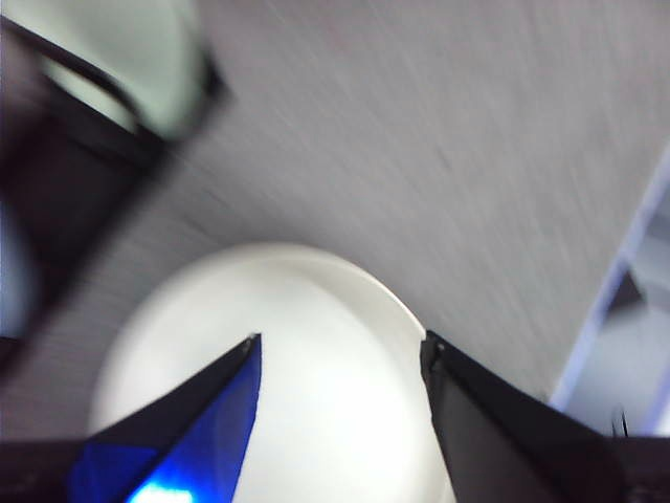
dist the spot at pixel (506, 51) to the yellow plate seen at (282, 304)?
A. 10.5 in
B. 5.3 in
A
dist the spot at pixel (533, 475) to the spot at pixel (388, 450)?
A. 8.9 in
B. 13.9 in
A
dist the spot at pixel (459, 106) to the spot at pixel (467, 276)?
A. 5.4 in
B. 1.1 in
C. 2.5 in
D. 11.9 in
A
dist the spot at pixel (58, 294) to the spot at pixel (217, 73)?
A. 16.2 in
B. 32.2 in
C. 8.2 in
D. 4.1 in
C
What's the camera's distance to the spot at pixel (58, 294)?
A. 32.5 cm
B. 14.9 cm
A
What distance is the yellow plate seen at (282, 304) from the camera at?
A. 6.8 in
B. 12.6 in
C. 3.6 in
B
